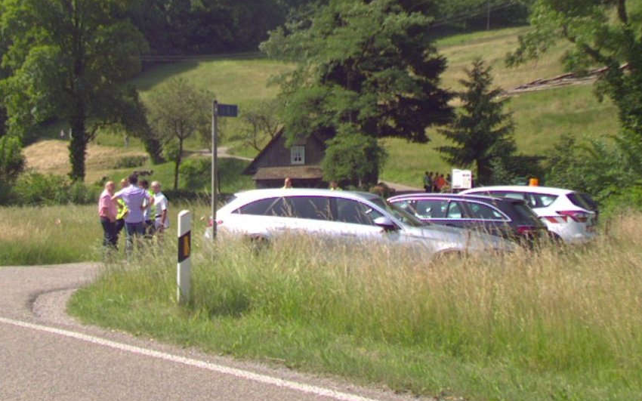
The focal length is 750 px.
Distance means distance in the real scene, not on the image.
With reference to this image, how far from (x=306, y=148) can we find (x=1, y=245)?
1336 inches

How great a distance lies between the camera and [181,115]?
66378mm

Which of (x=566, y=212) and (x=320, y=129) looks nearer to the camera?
(x=566, y=212)

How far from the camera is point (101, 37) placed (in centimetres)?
4633

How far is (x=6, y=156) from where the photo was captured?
56.7m

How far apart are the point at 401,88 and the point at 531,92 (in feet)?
104

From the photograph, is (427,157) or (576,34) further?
(427,157)

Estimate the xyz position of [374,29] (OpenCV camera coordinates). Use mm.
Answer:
(2876, -9213, 42066)

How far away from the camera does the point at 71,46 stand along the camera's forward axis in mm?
49849

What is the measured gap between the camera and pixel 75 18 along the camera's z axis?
50.8 m

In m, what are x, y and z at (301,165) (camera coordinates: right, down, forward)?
(-1.26, -2.20, 47.71)

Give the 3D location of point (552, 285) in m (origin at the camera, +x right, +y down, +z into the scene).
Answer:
(2.06, 0.73, 7.26)

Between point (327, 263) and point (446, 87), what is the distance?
131 ft

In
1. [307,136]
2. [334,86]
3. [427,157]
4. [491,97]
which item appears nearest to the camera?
[334,86]

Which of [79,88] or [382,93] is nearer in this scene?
[382,93]

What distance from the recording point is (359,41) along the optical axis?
40.3m

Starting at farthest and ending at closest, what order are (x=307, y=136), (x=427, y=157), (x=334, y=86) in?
(x=427, y=157) → (x=307, y=136) → (x=334, y=86)

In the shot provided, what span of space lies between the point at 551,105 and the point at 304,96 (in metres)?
33.5

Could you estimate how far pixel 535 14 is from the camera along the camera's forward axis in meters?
44.5

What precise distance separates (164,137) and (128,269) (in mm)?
56616

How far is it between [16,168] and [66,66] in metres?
12.6

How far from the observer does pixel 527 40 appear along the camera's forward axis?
142 feet

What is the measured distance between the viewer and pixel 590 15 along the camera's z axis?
1699 inches
